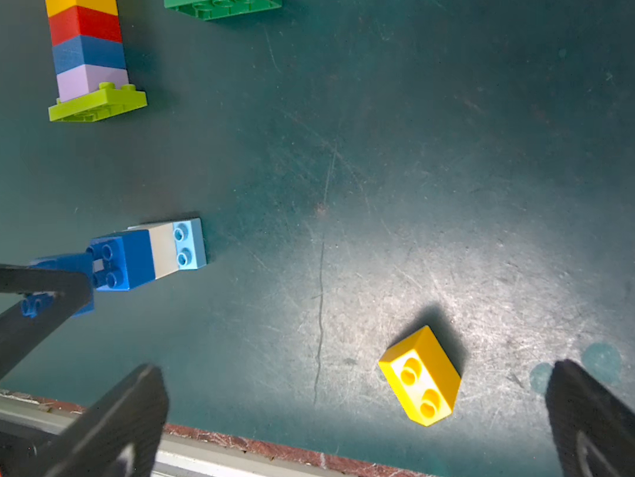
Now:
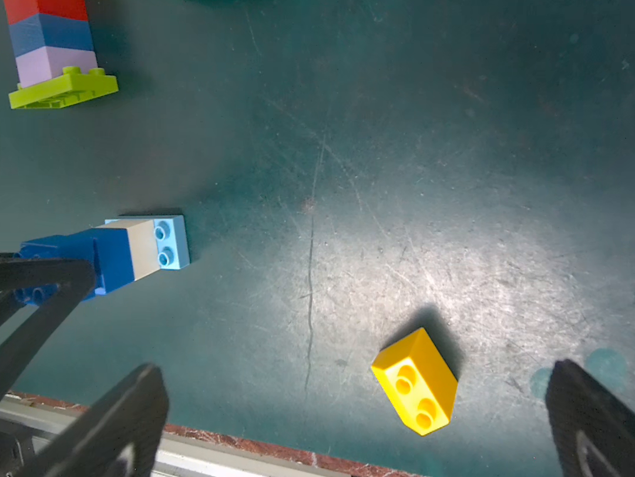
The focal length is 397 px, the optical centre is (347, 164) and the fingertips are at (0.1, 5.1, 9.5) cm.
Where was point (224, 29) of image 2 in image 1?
[246, 48]
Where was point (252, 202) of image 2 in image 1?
[267, 207]
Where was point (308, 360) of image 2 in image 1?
[318, 360]
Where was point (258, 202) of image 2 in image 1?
[273, 207]
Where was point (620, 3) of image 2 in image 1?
[602, 22]
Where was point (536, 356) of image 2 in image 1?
[534, 352]
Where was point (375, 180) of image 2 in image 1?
[382, 185]
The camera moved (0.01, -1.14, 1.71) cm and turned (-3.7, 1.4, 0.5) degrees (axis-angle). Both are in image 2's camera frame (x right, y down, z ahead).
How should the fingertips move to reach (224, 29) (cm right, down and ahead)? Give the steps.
In image 1: (246, 48)
Lens distortion: small
Corrected for the turn = (246, 48) rotated by (3.7, -1.4, -0.5) degrees = (232, 20)
Disparity in y = 20 − 29 = -9 px, too small to triangulate
Estimated depth ≈ 23.3 cm
Right of the camera ≈ -7.2 cm
Down from the camera ≈ -7.4 cm
Offset = (right, down, depth) − fingertips = (-7.2, -7.4, 23.3) − (0.1, 5.1, 9.5) = (-7.3, -12.5, 13.8) cm
Would the fingertips close on that exact spot? no
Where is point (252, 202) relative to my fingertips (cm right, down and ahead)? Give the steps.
In image 1: (267, 207)
Lens distortion: small
Corrected for the turn = (267, 207) rotated by (3.7, -1.4, -0.5) degrees = (258, 182)
Disparity in y = 182 − 202 = -20 px
Pixels from centre = 182 − 164 = 18 px
Depth = (focal length × move down − pixels from centre × move ahead) ÷ disparity = (397 × (-1.14) − 18 × 1.71) ÷ (-20) = (-452.58 − 30.78) ÷ (-20) = -483.36 ÷ (-20) = 24.2 cm
Right of the camera = (x − centre x) × depth ÷ focal length = (252 − 347) × 24.2 ÷ 397 = -5.8 cm
Down from the camera = (y − centre y) × depth ÷ focal length = (202 − 164) × 24.2 ÷ 397 = 2.3 cm
Offset = (right, down, depth) − fingertips = (-5.8, 2.3, 24.2) − (0.1, 5.1, 9.5) = (-5.9, -2.8, 14.7) cm
Would the fingertips close on that exact spot? no
